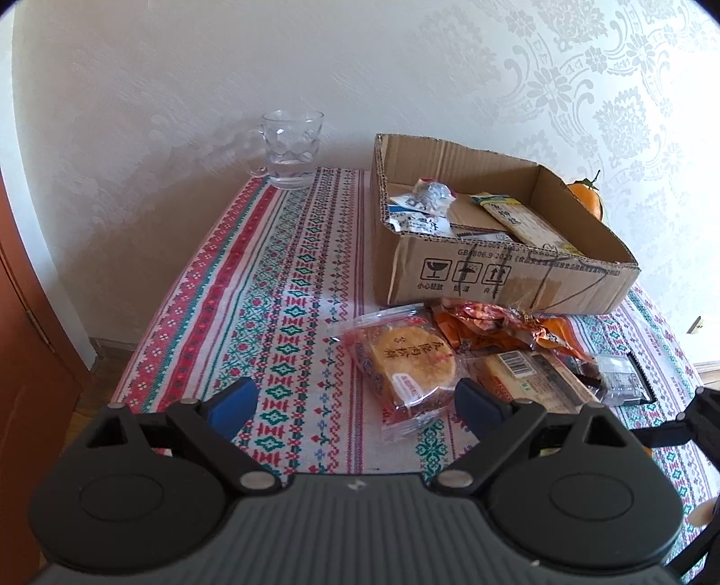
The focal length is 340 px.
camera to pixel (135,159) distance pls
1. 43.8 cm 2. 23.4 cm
1
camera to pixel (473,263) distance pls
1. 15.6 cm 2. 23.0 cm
2
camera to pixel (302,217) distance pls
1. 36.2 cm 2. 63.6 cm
1
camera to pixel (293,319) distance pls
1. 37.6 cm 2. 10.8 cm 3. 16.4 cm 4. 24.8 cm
4
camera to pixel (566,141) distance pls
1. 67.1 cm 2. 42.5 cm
2
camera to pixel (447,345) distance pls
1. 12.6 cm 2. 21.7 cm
2
